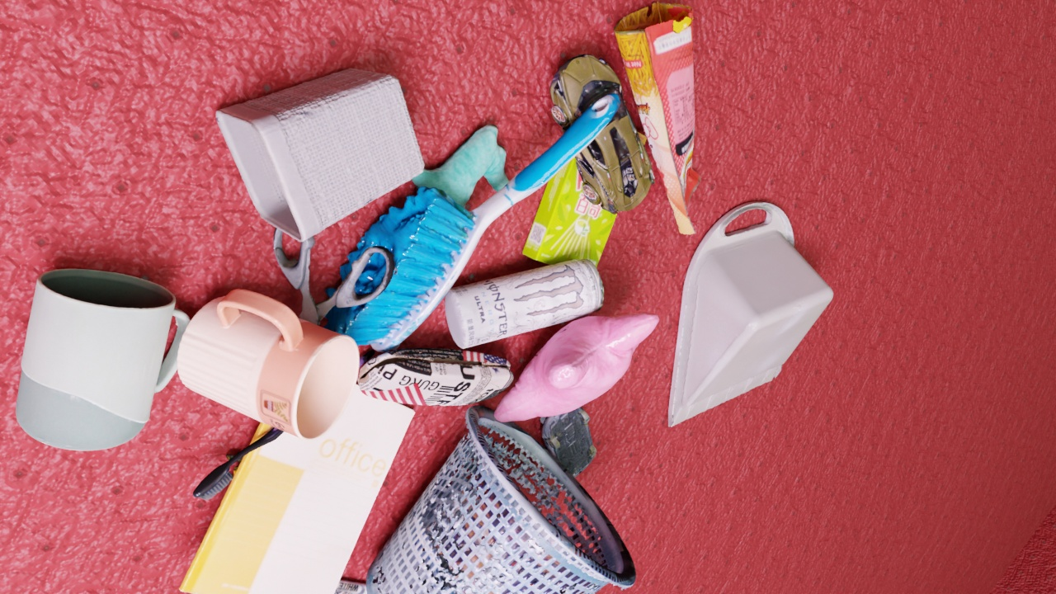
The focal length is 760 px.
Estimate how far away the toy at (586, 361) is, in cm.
75.8
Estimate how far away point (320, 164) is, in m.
0.52
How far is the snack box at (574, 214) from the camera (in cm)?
76.5
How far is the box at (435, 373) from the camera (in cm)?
71.0
